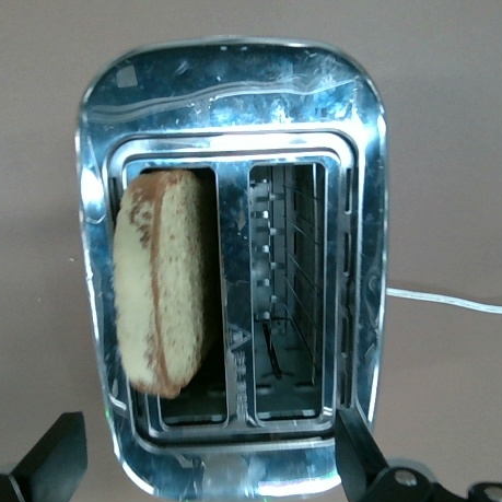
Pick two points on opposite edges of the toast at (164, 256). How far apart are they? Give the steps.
Real size: about 10.0 cm
Edge pixels: (162, 171), (170, 399)
Size in pixels = sqrt((170 - 162)^2 + (399 - 171)^2) = 228 px
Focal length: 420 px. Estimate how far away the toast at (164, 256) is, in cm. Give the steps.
Depth = focal length * real size / size in pixels = 420 * 10.0 / 228 = 18.4 cm
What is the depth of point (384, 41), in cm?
35.3
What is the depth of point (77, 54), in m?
0.35
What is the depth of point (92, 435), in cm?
43.0
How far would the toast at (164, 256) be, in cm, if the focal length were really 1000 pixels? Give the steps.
Depth = focal length * real size / size in pixels = 1000 * 10.0 / 228 = 43.9 cm
